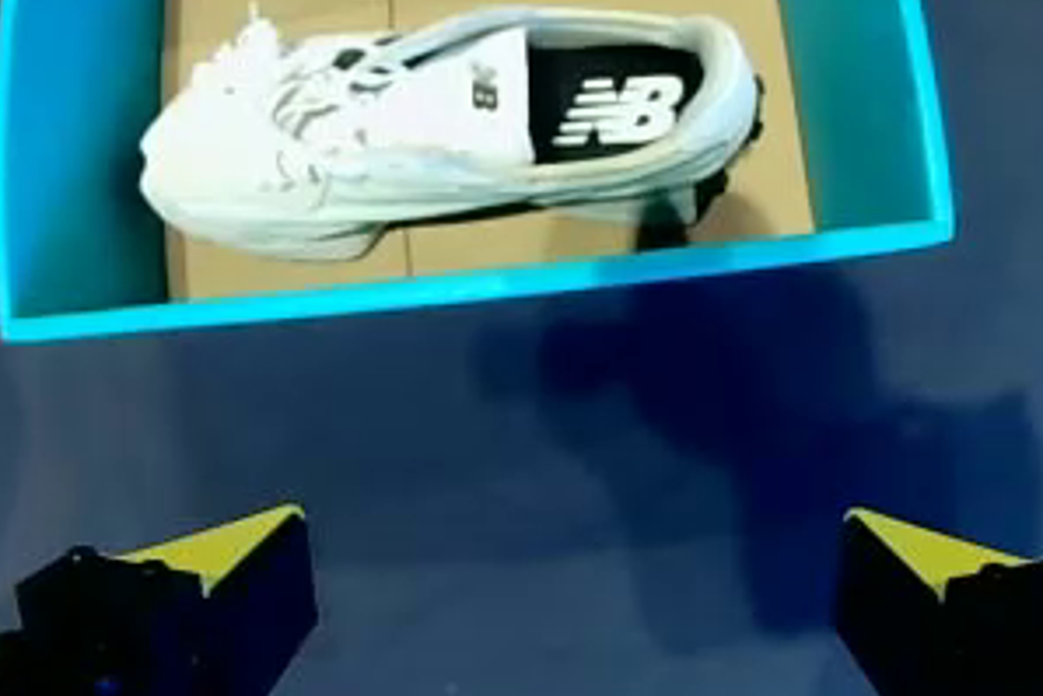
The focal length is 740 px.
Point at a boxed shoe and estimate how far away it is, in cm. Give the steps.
Location: (463, 131)
Edges: (448, 20), (453, 219)
Span in the image = sqrt((453 - 448)^2 + (219 - 20)^2) = 199 px
True span: about 7.9 cm
Distance = focal length * true span / span in the image = 740 * 7.9 / 199 = 29.4 cm
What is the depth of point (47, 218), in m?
0.266
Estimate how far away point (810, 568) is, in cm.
37.0
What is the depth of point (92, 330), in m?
0.236
